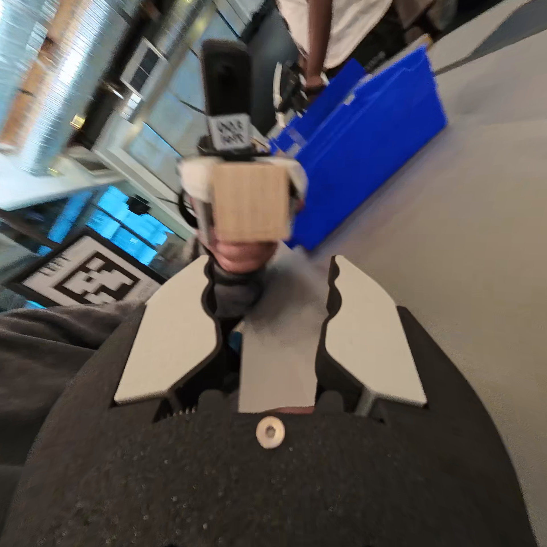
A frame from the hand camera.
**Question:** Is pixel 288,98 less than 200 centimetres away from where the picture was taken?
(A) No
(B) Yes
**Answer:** (B)

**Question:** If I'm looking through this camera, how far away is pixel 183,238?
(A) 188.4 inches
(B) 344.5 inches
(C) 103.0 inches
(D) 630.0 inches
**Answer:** (A)

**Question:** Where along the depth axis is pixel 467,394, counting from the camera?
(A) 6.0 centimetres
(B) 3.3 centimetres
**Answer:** (A)

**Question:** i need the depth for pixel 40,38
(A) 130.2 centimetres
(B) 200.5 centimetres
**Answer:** (B)

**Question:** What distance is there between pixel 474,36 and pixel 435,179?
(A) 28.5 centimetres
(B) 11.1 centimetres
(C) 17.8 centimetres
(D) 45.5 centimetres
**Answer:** (D)

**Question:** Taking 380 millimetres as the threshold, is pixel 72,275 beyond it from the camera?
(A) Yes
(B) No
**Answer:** (A)

